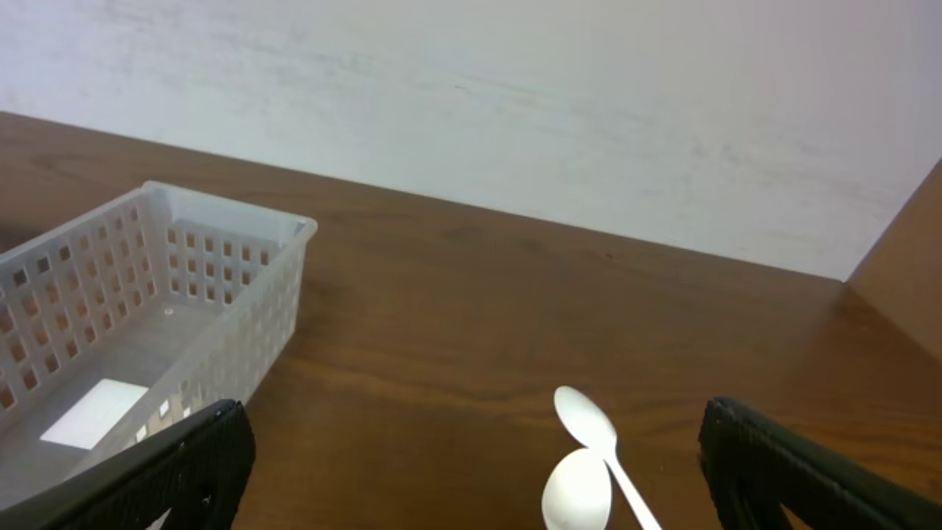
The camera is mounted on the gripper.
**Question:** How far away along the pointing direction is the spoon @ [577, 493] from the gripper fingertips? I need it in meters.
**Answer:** To be level with the spoon @ [577, 493], the gripper must still advance 0.125 meters.

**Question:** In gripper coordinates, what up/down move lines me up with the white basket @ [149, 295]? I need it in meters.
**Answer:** The TCP, moving up or down in gripper coordinates to center on the white basket @ [149, 295], needs to go 0.095 meters down.

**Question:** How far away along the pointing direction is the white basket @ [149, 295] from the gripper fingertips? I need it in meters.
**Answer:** To be level with the white basket @ [149, 295], the gripper must still advance 0.234 meters.

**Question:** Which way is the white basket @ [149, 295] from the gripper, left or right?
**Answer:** The side of the gripper that the white basket @ [149, 295] is on is the left.

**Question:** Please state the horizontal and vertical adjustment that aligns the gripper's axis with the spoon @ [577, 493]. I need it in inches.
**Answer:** To center the spoon @ [577, 493] on the tool axis, the gripper moves 2.5 inches to the right and 6.5 inches down.

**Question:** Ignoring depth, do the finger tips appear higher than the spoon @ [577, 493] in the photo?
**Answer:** Yes.

